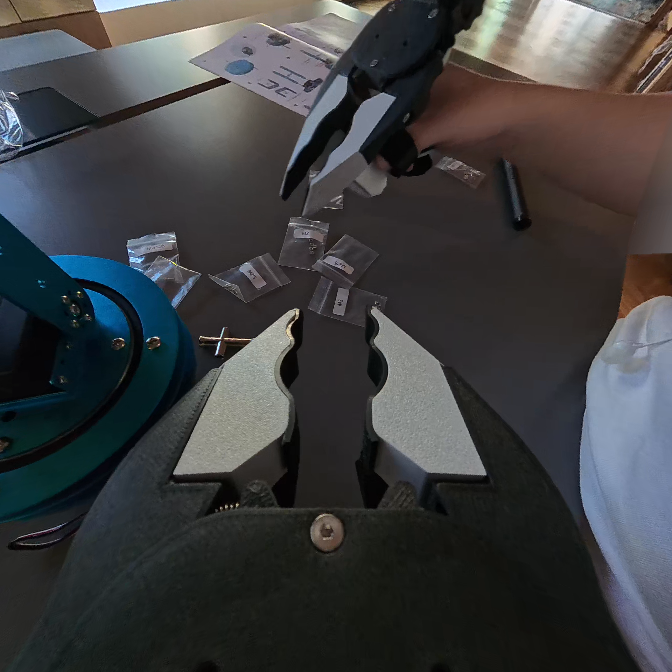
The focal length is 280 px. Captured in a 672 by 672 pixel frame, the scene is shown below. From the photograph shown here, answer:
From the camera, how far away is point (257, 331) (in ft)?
0.738

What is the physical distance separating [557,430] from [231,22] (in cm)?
80.5

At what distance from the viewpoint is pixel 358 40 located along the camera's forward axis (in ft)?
0.705

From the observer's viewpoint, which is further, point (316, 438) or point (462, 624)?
point (316, 438)

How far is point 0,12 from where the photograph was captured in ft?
5.378

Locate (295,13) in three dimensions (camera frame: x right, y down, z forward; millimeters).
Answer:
(-85, -680, 595)

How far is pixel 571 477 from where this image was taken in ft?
0.657

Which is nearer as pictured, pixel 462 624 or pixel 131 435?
pixel 462 624

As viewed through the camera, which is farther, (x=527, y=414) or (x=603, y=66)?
(x=603, y=66)

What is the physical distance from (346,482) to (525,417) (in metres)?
0.148

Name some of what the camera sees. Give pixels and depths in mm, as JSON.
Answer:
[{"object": "white sleeve", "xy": [636, 436], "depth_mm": 189}, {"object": "small metal cross wrench", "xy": [223, 342], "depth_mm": 209}, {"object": "printed sheet", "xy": [276, 62], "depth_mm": 452}, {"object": "black cylinder", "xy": [514, 196], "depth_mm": 347}]

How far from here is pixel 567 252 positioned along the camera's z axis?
1.060 feet

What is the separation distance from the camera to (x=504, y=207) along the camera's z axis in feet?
1.152

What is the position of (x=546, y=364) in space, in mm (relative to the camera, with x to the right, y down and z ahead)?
(183, 25, 244)

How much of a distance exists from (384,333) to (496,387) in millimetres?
167

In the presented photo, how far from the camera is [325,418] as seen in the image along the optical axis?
0.199m

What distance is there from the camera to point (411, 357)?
98 mm

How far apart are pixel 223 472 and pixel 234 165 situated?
1.171 ft
